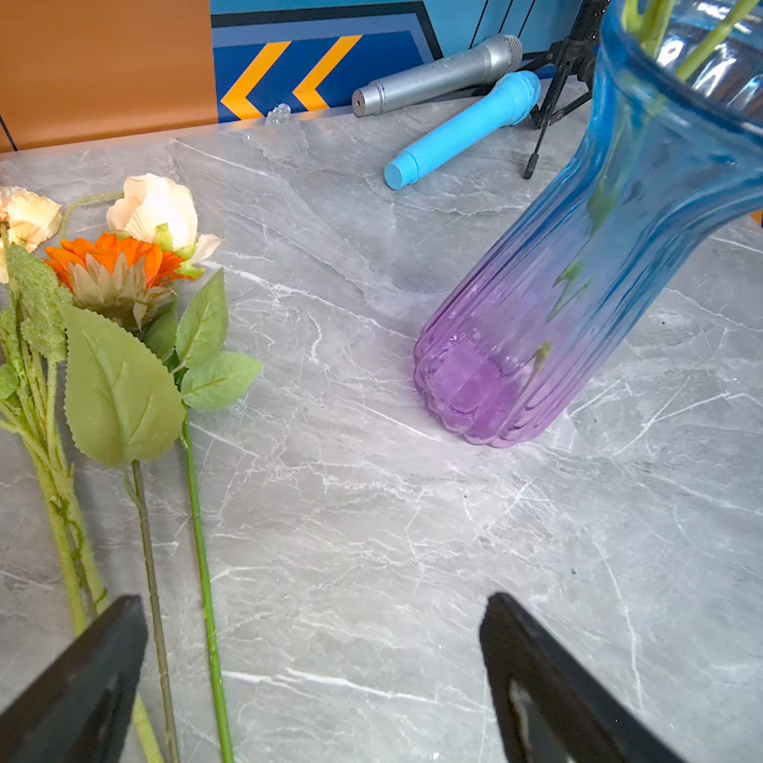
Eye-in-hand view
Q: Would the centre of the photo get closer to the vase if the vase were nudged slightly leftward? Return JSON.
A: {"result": "yes"}
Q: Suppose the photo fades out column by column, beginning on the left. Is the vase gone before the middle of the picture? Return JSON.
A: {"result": "no"}
